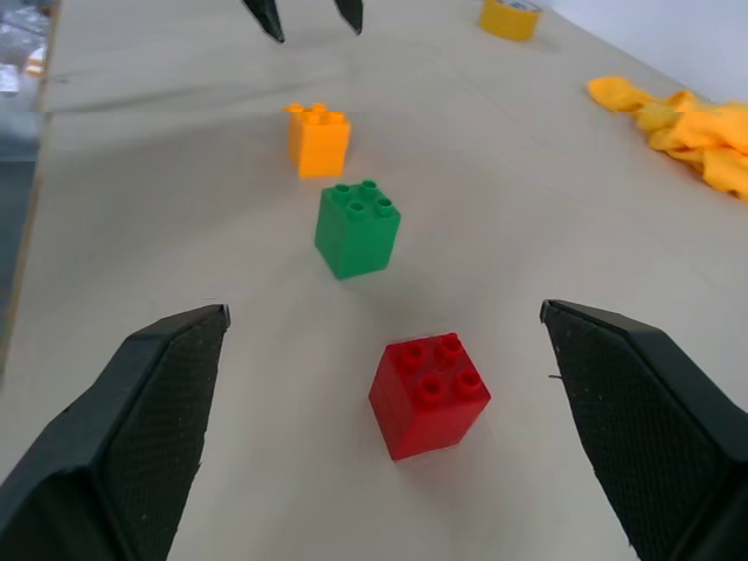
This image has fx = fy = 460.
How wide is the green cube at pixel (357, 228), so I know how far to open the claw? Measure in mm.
about 44 mm
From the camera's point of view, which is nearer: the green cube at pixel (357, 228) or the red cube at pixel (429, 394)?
the red cube
